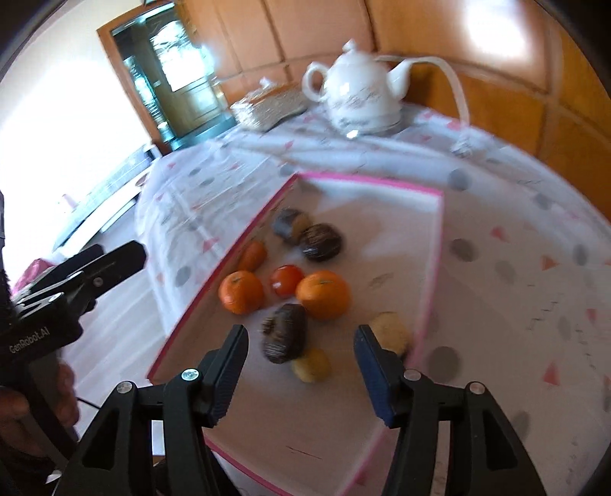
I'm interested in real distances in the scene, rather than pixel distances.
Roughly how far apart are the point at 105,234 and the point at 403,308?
272.1 cm

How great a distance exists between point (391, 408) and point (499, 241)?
248mm

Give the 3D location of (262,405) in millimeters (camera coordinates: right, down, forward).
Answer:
(-30, 111, 162)

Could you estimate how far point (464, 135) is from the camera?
0.837 ft

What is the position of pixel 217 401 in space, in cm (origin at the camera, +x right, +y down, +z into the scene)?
(-2.8, 4.6, 6.8)

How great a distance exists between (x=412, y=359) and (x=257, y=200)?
29.4cm

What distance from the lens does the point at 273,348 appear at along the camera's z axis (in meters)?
0.158

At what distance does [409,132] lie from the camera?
1.213 ft

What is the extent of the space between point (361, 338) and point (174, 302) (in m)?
0.245

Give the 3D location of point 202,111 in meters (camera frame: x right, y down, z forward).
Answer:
(-1.757, -2.770, 3.275)

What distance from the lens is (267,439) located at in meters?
0.143

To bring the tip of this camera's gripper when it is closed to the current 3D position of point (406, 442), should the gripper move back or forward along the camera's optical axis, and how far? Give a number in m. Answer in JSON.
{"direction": "back", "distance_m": 0.084}

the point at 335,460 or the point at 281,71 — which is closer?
the point at 335,460

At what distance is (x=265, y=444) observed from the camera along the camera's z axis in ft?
0.463

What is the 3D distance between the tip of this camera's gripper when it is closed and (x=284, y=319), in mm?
34

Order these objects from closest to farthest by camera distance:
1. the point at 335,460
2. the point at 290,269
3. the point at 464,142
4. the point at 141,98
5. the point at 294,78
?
the point at 335,460 → the point at 290,269 → the point at 464,142 → the point at 294,78 → the point at 141,98

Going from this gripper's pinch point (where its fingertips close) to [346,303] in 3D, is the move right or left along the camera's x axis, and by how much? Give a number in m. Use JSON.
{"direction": "right", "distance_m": 0.035}

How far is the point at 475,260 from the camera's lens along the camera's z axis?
190mm

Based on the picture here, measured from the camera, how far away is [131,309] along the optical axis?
1038 mm

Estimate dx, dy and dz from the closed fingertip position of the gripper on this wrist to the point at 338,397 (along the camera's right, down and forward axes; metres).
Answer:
(0.027, 0.061, 0.024)

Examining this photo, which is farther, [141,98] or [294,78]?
[141,98]

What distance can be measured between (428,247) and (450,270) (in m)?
0.032

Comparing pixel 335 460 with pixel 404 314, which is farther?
pixel 404 314

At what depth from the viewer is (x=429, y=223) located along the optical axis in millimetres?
224

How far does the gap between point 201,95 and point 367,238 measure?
14.811ft

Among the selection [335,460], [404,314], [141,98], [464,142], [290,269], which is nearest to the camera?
[335,460]

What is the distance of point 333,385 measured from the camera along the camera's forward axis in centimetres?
16.0
